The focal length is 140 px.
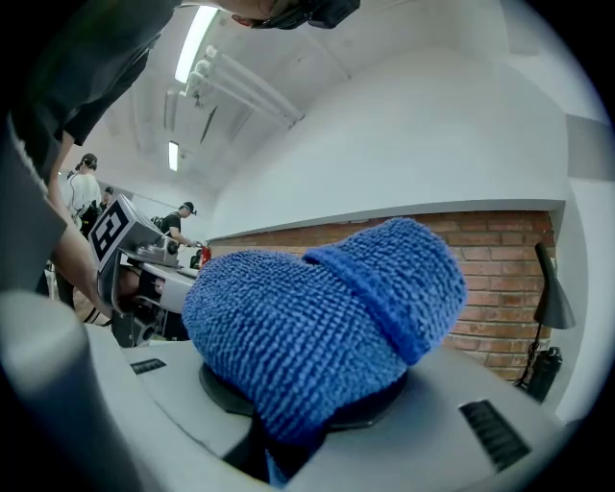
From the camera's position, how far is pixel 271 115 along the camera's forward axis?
5.030 ft

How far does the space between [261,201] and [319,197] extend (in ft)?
2.682

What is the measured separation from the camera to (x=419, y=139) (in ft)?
1.621

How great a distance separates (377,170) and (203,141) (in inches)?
146.90

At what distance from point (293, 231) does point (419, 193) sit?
902 millimetres

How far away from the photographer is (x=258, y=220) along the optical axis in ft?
4.545

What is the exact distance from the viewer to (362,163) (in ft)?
2.291

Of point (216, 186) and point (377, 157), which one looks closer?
point (377, 157)

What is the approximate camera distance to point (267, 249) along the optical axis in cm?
139.2

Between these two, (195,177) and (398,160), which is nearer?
(398,160)

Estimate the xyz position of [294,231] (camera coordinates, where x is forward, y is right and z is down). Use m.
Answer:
(1.171, -0.110, -0.110)

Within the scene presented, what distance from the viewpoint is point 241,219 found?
1.741 metres

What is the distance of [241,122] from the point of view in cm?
198.9

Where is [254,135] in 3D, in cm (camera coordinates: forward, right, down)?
(224.7, -100.8, -205.4)

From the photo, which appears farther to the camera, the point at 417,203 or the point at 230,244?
the point at 230,244

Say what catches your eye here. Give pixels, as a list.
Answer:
- cloth (323, 322)

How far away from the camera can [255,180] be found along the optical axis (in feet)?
5.905

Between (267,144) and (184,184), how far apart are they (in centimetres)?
300.9
